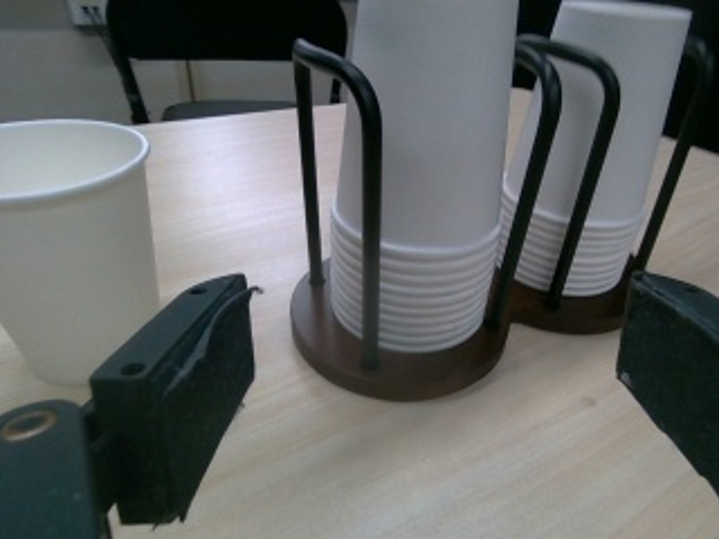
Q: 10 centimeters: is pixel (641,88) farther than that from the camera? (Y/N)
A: Y.
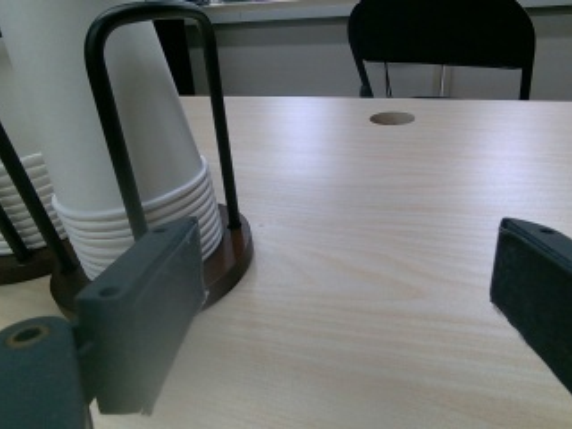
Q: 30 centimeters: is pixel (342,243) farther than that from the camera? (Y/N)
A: N.
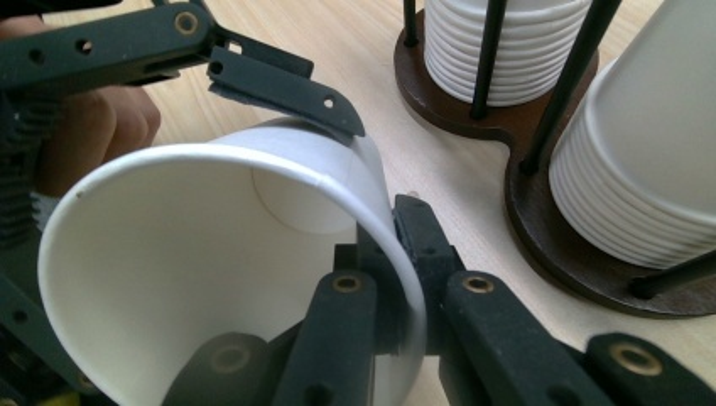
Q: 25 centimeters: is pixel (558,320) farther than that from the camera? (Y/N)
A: N.
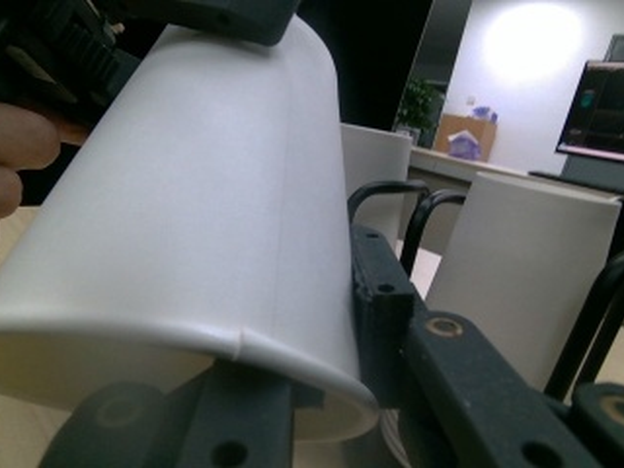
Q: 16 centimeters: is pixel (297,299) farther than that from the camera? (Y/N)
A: N.
